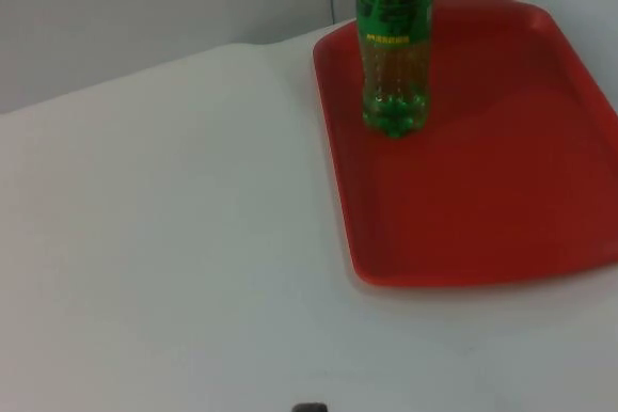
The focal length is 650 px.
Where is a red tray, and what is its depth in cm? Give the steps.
Pixel: (525, 181)
Opposite edges: (335, 169), (616, 116)
Span in pixels = sqrt((616 - 335)^2 + (169 - 116)^2) = 286 px
Actual span: about 25.8 cm
Distance = focal length * actual span / span in pixels = 650 * 25.8 / 286 = 58.6 cm
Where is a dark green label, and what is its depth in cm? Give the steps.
Pixel: (392, 24)
Opposite edges: (358, 23), (430, 23)
Span in pixels = 430 - 358 = 72 px
Actual span: about 5.8 cm
Distance = focal length * actual span / span in pixels = 650 * 5.8 / 72 = 52.4 cm
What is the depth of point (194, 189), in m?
0.590
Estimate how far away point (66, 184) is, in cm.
60.7
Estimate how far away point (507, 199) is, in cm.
54.9
